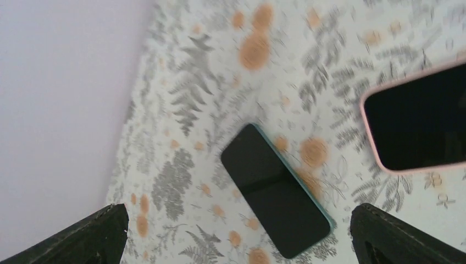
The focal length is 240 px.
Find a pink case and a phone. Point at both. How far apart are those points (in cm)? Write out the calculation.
Pink case: pixel (445, 66), depth ≈ 17.9 cm
Phone: pixel (293, 218), depth ≈ 24.6 cm
Gap in the image plane ≈ 17.1 cm
Depth gap = 24.6 − 17.9 = 6.7 cm
Straight-line distance = √(gap in the image plane² + depth gap²) = √(17.1² + 6.7²) = 18.4 cm
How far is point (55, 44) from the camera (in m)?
0.365
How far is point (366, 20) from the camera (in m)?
0.218
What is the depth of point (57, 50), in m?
0.370
